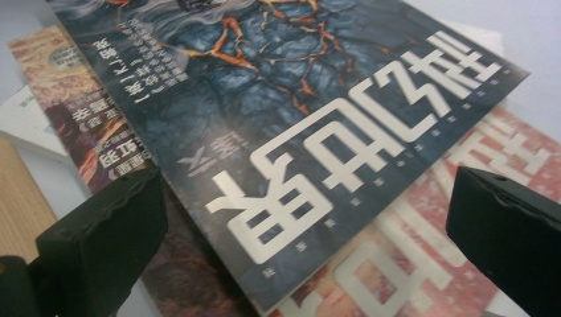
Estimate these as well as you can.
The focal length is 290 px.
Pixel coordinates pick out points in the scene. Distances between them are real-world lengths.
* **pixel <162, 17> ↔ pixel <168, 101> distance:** 7.0cm
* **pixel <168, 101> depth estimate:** 13.9cm
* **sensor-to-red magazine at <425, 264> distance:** 11.1cm
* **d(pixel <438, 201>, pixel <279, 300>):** 8.0cm
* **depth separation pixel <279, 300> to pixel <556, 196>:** 3.1cm
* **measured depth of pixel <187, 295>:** 10.7cm
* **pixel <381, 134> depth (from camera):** 13.3cm
